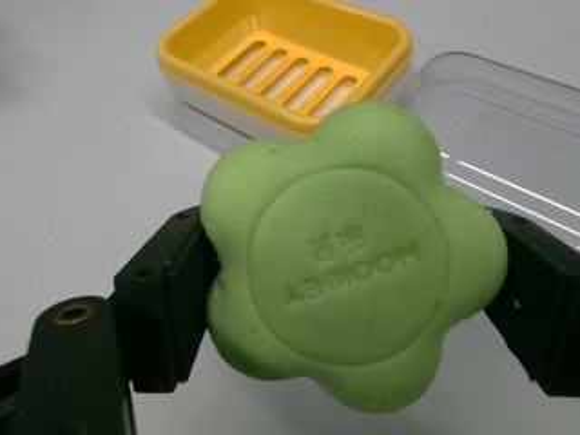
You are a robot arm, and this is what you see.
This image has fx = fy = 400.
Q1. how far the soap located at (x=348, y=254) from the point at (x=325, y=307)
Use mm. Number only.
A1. 11

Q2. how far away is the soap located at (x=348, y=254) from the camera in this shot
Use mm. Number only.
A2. 71

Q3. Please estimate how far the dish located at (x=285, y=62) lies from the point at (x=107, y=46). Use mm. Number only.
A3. 141

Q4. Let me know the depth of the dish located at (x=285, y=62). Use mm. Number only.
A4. 247

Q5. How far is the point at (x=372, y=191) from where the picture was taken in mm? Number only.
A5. 69

